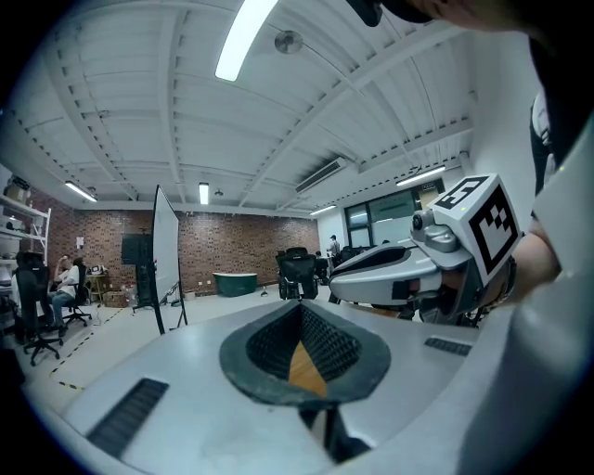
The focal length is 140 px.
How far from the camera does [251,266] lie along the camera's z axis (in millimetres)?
4473

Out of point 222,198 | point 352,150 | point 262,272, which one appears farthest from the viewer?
point 262,272

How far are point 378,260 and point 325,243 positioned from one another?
6150 millimetres

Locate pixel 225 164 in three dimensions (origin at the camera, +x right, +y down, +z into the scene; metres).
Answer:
(-1.486, -1.421, 2.486)

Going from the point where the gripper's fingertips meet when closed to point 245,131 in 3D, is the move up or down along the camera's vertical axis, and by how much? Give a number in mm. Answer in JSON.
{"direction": "up", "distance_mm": 1598}

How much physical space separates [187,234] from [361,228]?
5.92 meters

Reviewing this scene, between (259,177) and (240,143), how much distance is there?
0.96 metres

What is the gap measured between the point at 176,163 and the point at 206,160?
1.846 ft

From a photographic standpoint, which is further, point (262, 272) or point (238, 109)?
point (262, 272)

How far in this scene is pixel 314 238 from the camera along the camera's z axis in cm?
635.2

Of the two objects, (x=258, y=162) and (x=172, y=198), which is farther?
(x=172, y=198)

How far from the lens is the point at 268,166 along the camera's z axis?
2.53 m

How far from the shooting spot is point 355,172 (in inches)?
107.99

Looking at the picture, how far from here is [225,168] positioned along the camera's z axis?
102.85 inches

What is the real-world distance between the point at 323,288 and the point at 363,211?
3.24 meters

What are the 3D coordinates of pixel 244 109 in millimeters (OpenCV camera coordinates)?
(-678, -1587, 1351)

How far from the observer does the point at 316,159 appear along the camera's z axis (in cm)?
269.7

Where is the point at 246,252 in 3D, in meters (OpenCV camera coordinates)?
(-1.715, 0.606, 4.452)

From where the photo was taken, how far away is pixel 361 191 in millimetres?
4764

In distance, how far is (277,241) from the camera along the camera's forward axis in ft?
17.14

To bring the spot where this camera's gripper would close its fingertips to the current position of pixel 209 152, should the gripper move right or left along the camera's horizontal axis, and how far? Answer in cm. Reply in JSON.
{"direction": "left", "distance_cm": 158.4}

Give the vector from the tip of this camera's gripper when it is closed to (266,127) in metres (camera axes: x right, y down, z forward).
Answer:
(-0.470, -1.629, 1.633)

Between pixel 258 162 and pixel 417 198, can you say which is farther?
pixel 417 198

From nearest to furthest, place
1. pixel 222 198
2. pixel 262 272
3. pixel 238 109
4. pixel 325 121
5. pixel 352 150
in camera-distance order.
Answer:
pixel 238 109, pixel 325 121, pixel 352 150, pixel 222 198, pixel 262 272

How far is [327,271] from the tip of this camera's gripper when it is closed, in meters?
4.94

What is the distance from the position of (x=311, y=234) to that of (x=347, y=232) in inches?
63.74

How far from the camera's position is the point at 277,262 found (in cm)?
187.7
